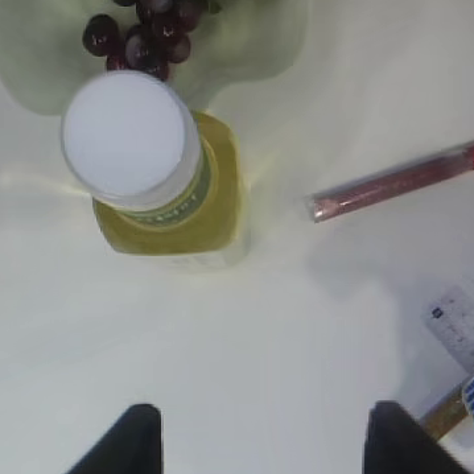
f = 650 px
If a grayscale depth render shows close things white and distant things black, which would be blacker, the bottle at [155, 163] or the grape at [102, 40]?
the grape
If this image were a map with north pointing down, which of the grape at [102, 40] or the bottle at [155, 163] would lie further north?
the bottle
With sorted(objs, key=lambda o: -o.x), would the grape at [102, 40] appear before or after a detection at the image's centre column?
after
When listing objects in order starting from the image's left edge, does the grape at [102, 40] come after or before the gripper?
before
